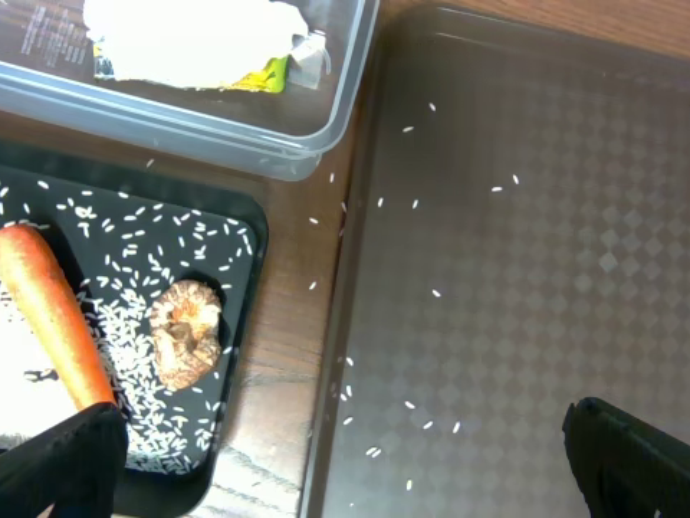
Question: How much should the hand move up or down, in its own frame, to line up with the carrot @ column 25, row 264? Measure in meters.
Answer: down: 0.047 m

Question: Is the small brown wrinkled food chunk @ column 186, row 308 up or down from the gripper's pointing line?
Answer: down

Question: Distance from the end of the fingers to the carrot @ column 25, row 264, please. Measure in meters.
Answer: 0.251 m

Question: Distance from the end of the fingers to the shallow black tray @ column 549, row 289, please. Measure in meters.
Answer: 0.273 m

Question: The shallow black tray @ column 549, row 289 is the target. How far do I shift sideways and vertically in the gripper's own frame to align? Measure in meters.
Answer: right: 0.143 m, down: 0.091 m

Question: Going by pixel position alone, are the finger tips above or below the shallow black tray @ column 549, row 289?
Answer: below

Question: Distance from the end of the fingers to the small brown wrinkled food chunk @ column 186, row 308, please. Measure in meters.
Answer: 0.210 m

